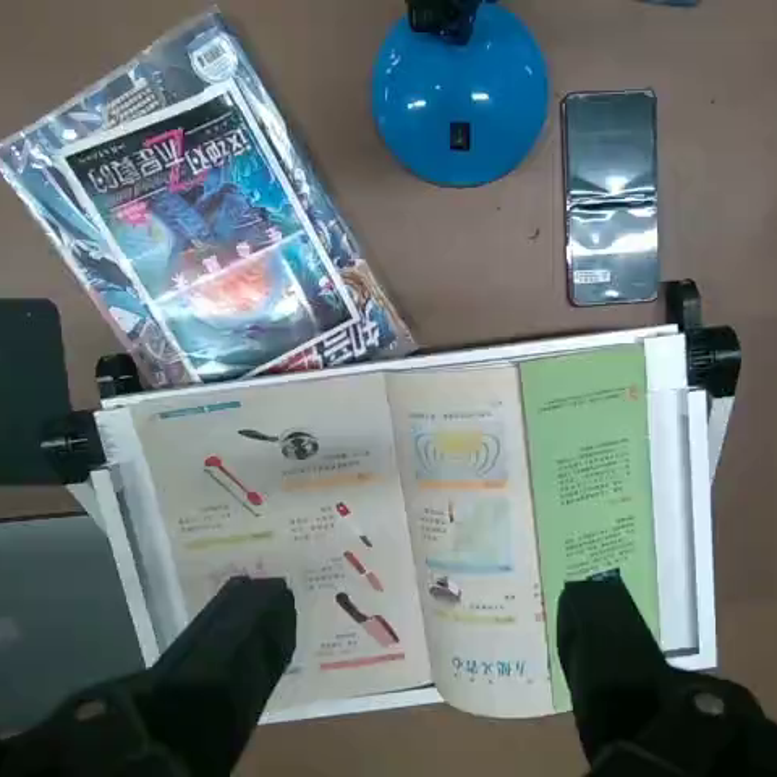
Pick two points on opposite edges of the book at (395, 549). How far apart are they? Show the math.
Physical span ≈ 33.5 cm
Endpoints: (173, 573), (653, 522)
Span in the image = sqrt((653 - 173)^2 + (573 - 522)^2) = 483 px
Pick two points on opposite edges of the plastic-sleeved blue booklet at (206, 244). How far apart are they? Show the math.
Physical span ≈ 21.1 cm
Endpoints: (102, 311), (315, 175)
Span in the image = sqrt((315 - 102)^2 + (311 - 175)^2) = 253 px
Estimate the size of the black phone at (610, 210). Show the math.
Physical span ≈ 16.7 cm
Endpoints: (608, 92), (613, 304)
Span in the image = sqrt((613 - 608)^2 + (304 - 92)^2) = 212 px
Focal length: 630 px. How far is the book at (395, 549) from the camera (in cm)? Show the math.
Depth = focal length * physical span / span in the image = 630 * 33.5 / 483 = 43.7 cm
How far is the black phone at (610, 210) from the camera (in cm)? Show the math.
Depth = focal length * physical span / span in the image = 630 * 16.7 / 212 = 49.6 cm
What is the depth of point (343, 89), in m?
0.491
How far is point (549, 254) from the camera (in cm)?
52.3
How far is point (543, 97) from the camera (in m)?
0.486
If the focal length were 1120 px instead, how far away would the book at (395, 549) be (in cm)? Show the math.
Depth = focal length * physical span / span in the image = 1120 * 33.5 / 483 = 77.7 cm
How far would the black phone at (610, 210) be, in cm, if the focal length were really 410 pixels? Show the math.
Depth = focal length * physical span / span in the image = 410 * 16.7 / 212 = 32.3 cm
